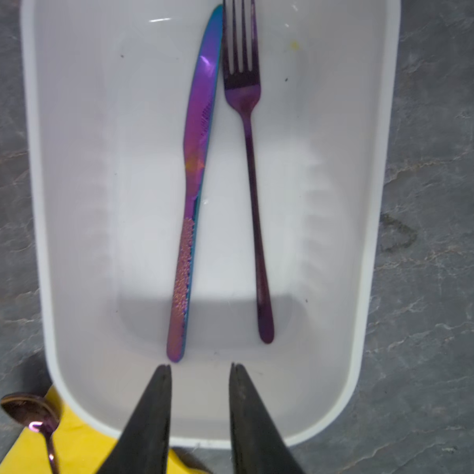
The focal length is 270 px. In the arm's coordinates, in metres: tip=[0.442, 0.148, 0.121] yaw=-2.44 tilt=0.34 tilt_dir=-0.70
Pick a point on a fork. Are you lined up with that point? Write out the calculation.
Fork: at (241, 81)
Where the gripper would land: (204, 281)
Offset right in the picture ~ 0.023 m
Offset up in the picture ~ 0.130 m
Picture right, in the arm's axes = (cos(yaw), sin(yaw)) = (cos(-2.44), sin(-2.44)) = (-0.764, -0.645)
Picture up, in the arm's axes = (-sin(yaw), cos(yaw)) = (0.645, -0.764)
Move = offset right * picture right + offset up * picture up = 0.023 * (-0.764, -0.645) + 0.130 * (0.645, -0.764) = (0.066, -0.114) m
New position = tip + move = (0.442, 0.148) + (0.066, -0.114) = (0.508, 0.034) m
Distance to move = sqrt(0.066**2 + (-0.114)**2) = 0.132 m
Lined up (within 0.02 m)? 0.132 >= 0.02, so no
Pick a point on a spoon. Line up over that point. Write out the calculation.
Spoon: at (25, 407)
Where the gripper would land: (204, 281)
Offset right in the picture ~ -0.136 m
Offset up in the picture ~ -0.091 m
Picture right, in the arm's axes = (cos(yaw), sin(yaw)) = (cos(-2.44), sin(-2.44)) = (-0.764, -0.645)
Picture up, in the arm's axes = (-sin(yaw), cos(yaw)) = (0.645, -0.764)
Move = offset right * picture right + offset up * picture up = -0.136 * (-0.764, -0.645) + (-0.091) * (0.645, -0.764) = (0.045, 0.157) m
New position = tip + move = (0.442, 0.148) + (0.045, 0.157) = (0.487, 0.305) m
Distance to move = sqrt(0.045**2 + 0.157**2) = 0.163 m
Lined up to begin with (within 0.02 m)? 0.163 >= 0.02, so no
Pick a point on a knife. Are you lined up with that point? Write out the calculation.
Knife: at (207, 66)
Where the gripper would land: (204, 281)
Offset right in the picture ~ 0.001 m
Offset up in the picture ~ 0.138 m
Picture right, in the arm's axes = (cos(yaw), sin(yaw)) = (cos(-2.44), sin(-2.44)) = (-0.764, -0.645)
Picture up, in the arm's axes = (-sin(yaw), cos(yaw)) = (0.645, -0.764)
Move = offset right * picture right + offset up * picture up = 0.001 * (-0.764, -0.645) + 0.138 * (0.645, -0.764) = (0.088, -0.106) m
New position = tip + move = (0.442, 0.148) + (0.088, -0.106) = (0.530, 0.042) m
Distance to move = sqrt(0.088**2 + (-0.106)**2) = 0.138 m
Lined up (within 0.02 m)? 0.138 >= 0.02, so no
